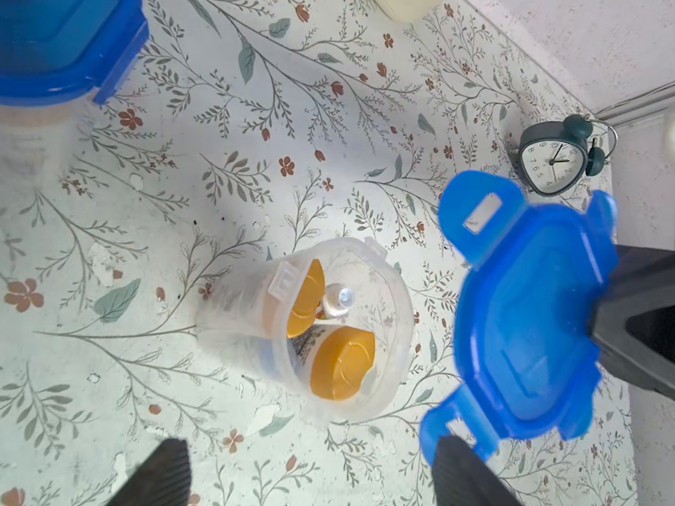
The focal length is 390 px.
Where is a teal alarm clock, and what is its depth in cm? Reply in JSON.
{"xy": [559, 157], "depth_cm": 54.0}
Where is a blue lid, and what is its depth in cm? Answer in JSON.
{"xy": [543, 259], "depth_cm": 15.0}
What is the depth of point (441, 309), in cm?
41.3
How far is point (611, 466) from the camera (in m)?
0.57
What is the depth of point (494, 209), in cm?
14.1
